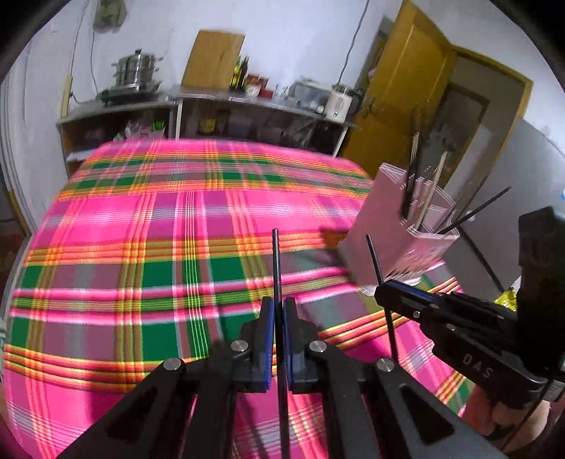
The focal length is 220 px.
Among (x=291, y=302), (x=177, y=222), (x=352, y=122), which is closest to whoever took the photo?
(x=291, y=302)

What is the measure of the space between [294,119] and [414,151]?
1482 millimetres

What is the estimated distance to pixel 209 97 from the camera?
861 mm

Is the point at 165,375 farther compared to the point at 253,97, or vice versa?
the point at 253,97

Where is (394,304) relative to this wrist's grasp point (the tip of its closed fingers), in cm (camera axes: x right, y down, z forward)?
(8.5, 0.7, 1.0)

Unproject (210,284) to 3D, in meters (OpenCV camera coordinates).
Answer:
(-0.074, 0.039, 0.219)

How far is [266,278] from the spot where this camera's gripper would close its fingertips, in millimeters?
115

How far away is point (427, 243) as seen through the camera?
215 millimetres

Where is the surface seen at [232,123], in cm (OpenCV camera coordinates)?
(-32.3, -84.5, 128.3)

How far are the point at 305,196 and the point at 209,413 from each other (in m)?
0.380

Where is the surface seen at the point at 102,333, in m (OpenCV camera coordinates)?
(-0.168, 0.081, 0.142)

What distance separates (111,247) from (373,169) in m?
1.888

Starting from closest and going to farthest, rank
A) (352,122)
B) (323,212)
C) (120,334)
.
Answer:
(120,334), (323,212), (352,122)

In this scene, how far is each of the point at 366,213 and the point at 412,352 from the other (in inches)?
7.73

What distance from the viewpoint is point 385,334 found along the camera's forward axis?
0.230 metres

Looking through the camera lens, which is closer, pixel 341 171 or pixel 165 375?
pixel 165 375

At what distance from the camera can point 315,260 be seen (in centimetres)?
28.4

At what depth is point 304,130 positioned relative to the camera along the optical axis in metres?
1.465

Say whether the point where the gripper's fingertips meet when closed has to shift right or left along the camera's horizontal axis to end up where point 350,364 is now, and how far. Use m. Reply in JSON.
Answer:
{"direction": "right", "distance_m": 0.026}

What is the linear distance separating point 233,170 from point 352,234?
25.1 cm

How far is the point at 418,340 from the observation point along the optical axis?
9.24 inches

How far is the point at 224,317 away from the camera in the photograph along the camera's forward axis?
19.9cm

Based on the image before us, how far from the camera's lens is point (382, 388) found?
55 mm

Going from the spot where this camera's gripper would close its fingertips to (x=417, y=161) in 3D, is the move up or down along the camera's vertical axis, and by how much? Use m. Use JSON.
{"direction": "up", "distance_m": 0.117}

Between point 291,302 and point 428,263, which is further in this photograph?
point 428,263

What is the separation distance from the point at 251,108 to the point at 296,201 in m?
1.257

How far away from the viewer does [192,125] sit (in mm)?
1175
